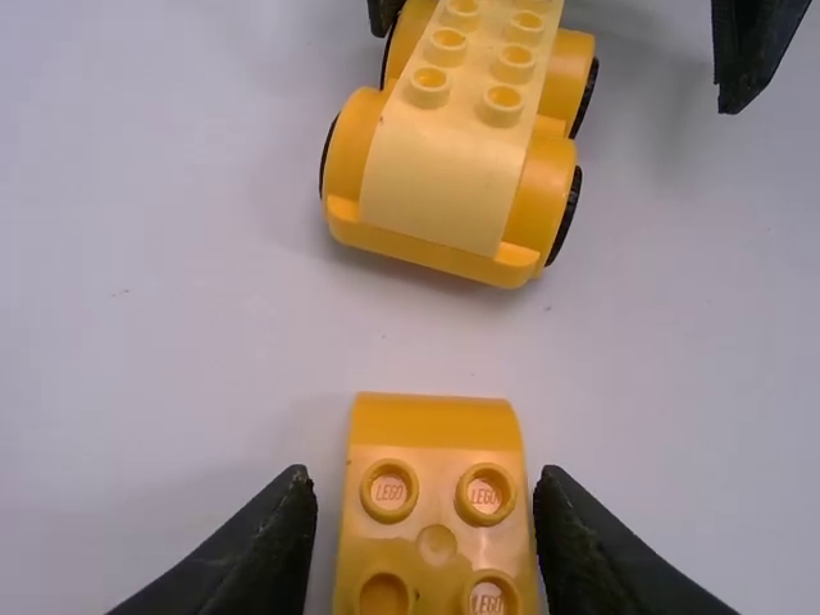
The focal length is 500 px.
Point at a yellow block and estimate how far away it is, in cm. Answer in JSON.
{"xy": [437, 537], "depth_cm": 8.2}
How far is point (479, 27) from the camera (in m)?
0.125
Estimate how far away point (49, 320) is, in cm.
11.6
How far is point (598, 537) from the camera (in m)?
0.065
